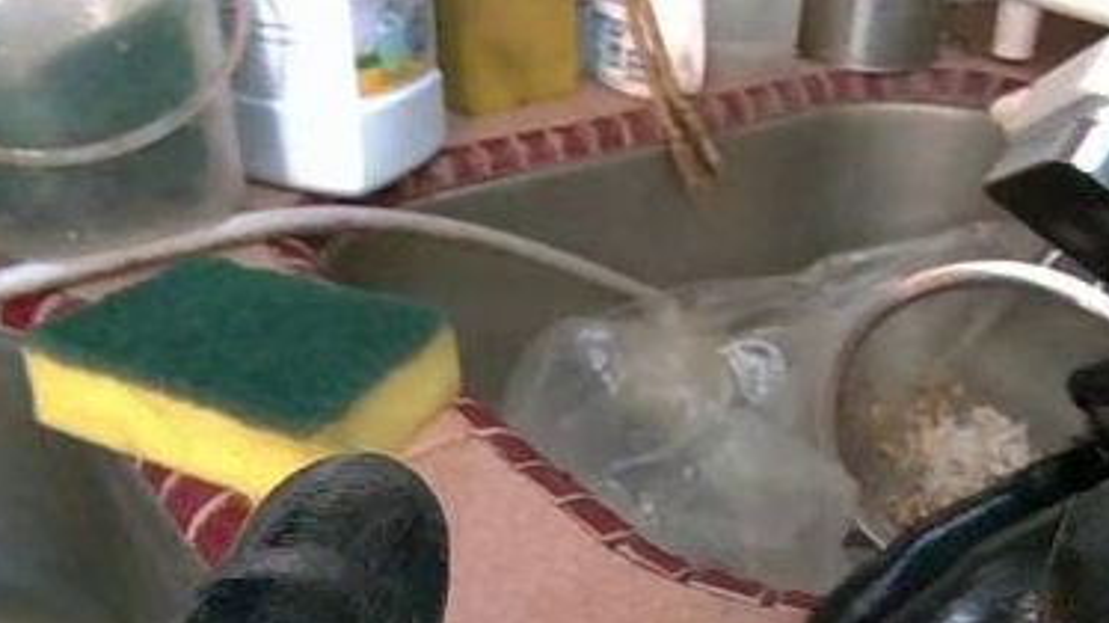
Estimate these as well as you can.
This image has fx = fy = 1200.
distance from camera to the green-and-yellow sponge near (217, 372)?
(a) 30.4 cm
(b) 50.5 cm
(a)
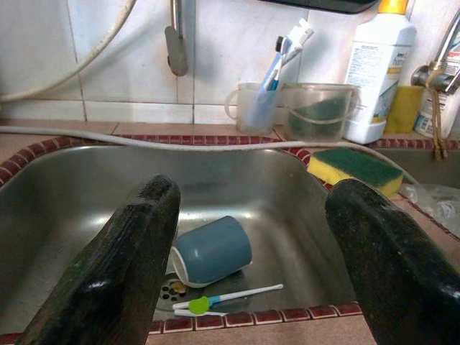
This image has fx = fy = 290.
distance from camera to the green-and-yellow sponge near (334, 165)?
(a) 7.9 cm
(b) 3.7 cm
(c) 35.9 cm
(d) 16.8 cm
(c)
